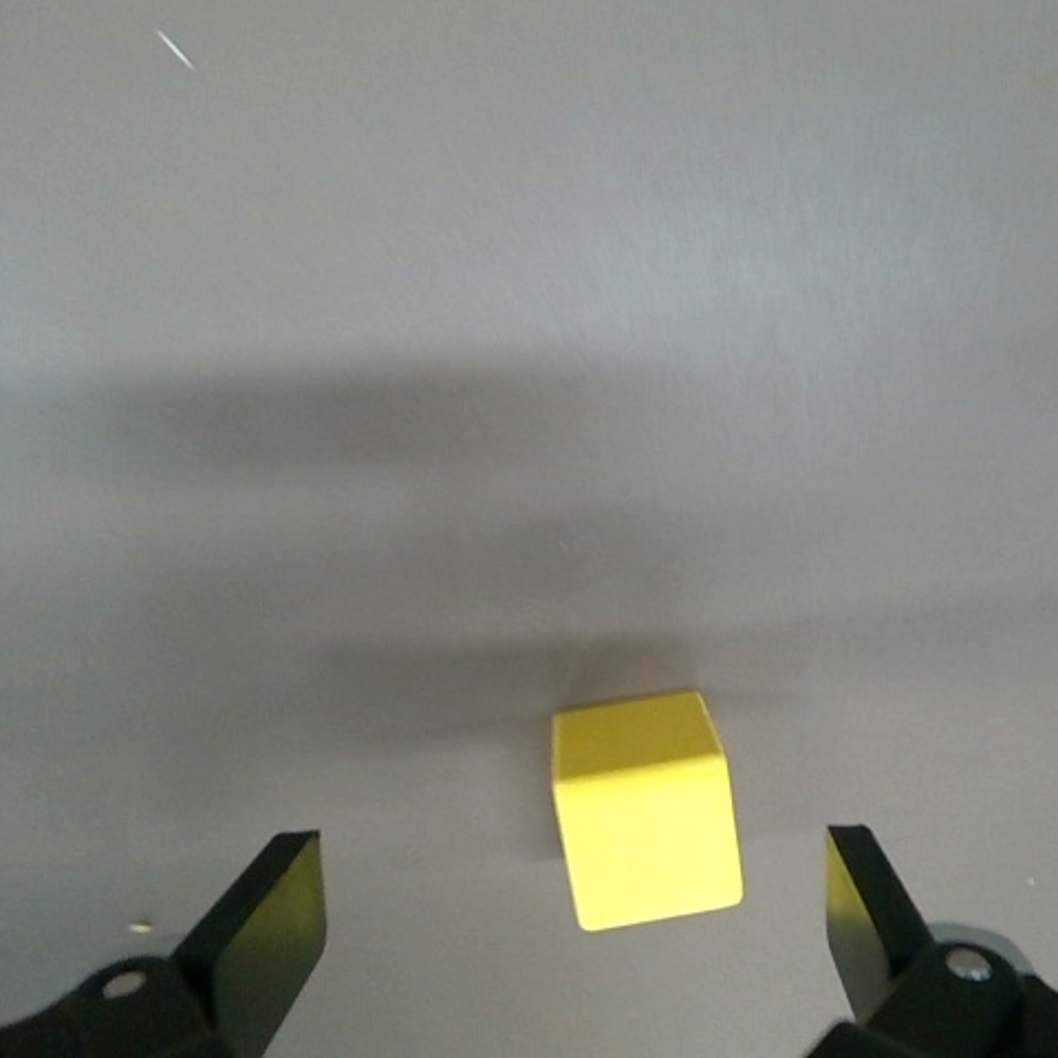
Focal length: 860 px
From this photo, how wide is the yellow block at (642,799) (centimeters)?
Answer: 4.7 cm or so.
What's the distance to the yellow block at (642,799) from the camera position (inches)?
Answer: Roughly 9.0 in from the viewpoint.
